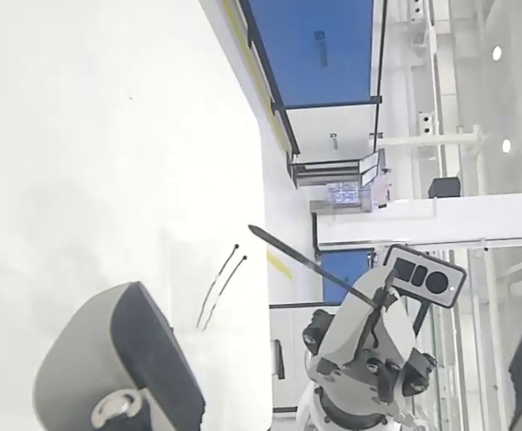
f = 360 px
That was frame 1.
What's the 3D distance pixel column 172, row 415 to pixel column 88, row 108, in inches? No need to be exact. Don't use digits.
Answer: ten inches
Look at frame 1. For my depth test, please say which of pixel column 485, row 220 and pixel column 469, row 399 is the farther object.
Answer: pixel column 469, row 399
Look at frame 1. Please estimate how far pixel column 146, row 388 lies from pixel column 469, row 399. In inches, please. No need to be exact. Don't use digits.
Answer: one hundred seventy-two inches
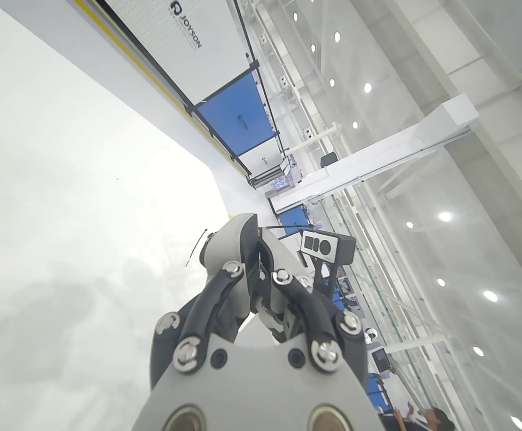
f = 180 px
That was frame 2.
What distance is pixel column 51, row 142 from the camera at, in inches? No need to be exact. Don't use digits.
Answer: nine inches
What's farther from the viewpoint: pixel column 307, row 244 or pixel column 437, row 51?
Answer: pixel column 437, row 51
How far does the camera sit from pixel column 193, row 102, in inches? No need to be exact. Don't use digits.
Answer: sixty-six inches
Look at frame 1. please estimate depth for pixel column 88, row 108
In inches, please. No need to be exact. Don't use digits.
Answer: eleven inches
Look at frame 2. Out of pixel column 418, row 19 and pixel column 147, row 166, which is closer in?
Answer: pixel column 147, row 166
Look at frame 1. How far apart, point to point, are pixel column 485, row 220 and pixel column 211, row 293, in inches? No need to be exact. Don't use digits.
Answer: one hundred nineteen inches
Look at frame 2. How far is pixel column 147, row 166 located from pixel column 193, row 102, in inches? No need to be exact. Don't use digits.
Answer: sixty-five inches
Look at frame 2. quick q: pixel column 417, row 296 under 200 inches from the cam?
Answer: yes
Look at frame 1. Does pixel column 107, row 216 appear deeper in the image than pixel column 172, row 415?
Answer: yes
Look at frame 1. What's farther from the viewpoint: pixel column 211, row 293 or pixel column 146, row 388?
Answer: pixel column 211, row 293
